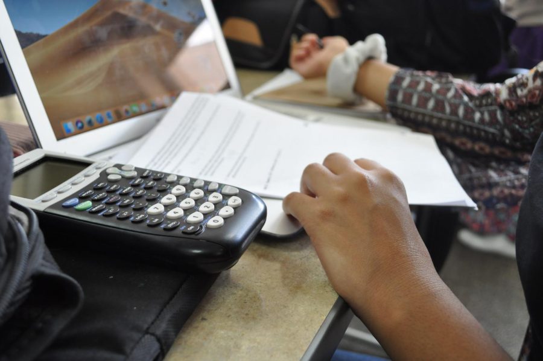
- depth check: the calculator screen at (44,177) vs the stack of paper at (284,150), which is farther
Tell me briefly.
- Looks like the stack of paper.
- Distance between the calculator screen at (44,177) and the graphing calculator at (139,210) please
(Unit: mm) Tell me briefly.
- Somewhere around 80 mm.
